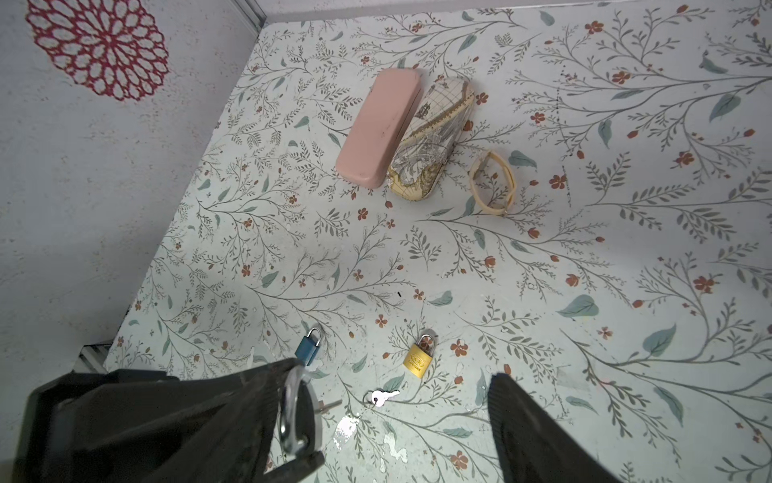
Carrying the cream hair clip to the blue padlock at (308, 347) means a horizontal move to the left in the frame.
The blue padlock at (308, 347) lies, in relation to the map-print case at (430, 138), on the left side of it in the image.
From the map-print case at (430, 138), the spot where the pink case at (378, 130) is lies, in the camera's frame, 0.064 m left, 0.023 m up and 0.037 m forward.
